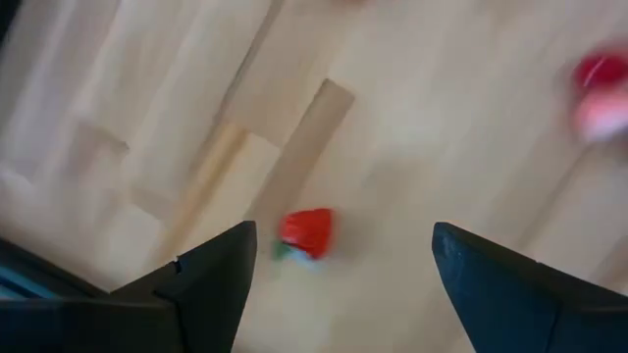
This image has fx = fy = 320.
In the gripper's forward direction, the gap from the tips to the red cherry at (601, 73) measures 9.3 centimetres.
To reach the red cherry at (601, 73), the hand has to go right.
